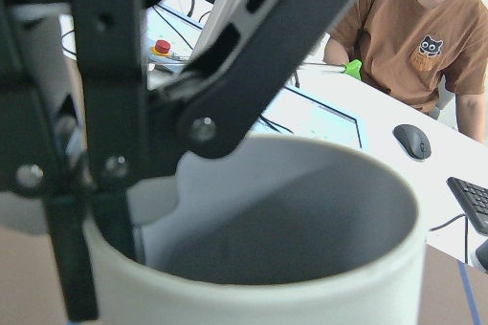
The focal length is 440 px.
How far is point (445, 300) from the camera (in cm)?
50.9
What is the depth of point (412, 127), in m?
1.036
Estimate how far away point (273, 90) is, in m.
0.088
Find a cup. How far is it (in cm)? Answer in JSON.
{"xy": [296, 233], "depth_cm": 14.9}
